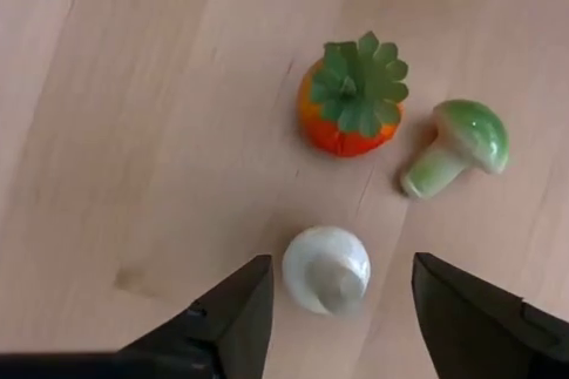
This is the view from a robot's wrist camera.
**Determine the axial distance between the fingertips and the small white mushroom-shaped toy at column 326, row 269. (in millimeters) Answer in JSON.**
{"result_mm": 12}

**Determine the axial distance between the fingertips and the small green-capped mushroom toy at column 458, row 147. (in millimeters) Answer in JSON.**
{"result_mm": 26}

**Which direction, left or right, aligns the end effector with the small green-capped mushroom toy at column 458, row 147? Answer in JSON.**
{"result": "right"}

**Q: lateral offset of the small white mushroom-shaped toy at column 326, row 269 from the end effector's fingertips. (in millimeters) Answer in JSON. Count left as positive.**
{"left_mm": 3}

